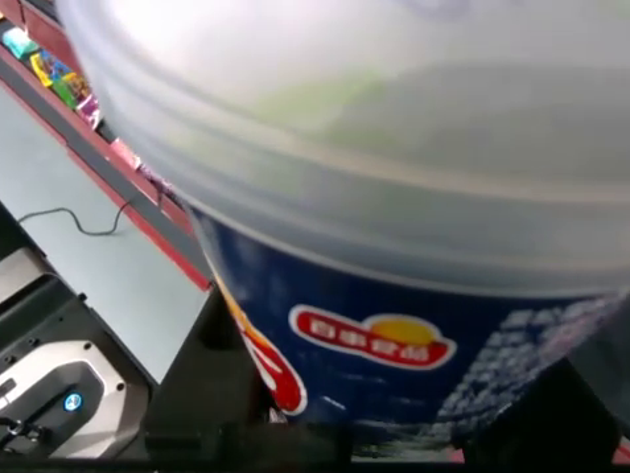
**Tell me the distance from the camera to the point at (119, 247). (Unit: metres) Round it.**
1.4 metres

**From where the camera stands, is the point at (124, 296) or the point at (5, 305) closer?**
the point at (5, 305)

**quick q: the point at (127, 379) farther from cam than the point at (87, 259)? Answer yes or no.**
no

**How far is the point at (119, 247) located from the point at (87, 259) (metres)? Round it.**
0.1 metres

**How much is the distance from the point at (124, 296) to the point at (127, 379) (metres)? Round it.**
1.0 metres

**depth of the point at (85, 230)
(Unit: metres) Round it.**
1.4 metres

**Please report the distance between the lens and the point at (181, 309). (Unit: metres) Round it.**
1.2 metres

